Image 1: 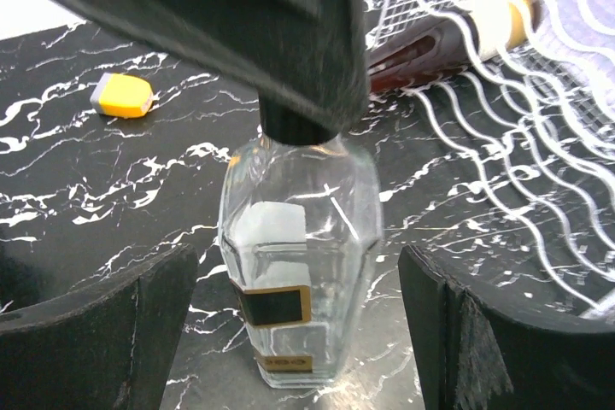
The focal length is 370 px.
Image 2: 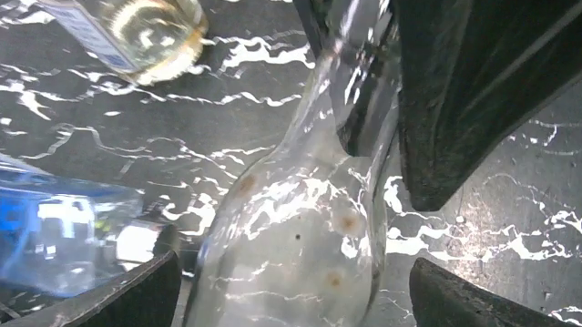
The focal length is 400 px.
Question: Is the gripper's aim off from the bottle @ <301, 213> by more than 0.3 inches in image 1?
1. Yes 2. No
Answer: 1.

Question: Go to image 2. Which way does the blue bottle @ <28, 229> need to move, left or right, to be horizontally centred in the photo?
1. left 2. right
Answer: 2.

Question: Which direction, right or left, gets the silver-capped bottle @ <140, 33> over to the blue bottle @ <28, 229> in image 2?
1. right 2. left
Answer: 2.

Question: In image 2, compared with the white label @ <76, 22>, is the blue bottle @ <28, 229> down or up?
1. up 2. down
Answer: 2.

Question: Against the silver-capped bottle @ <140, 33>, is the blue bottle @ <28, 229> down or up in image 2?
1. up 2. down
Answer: 2.

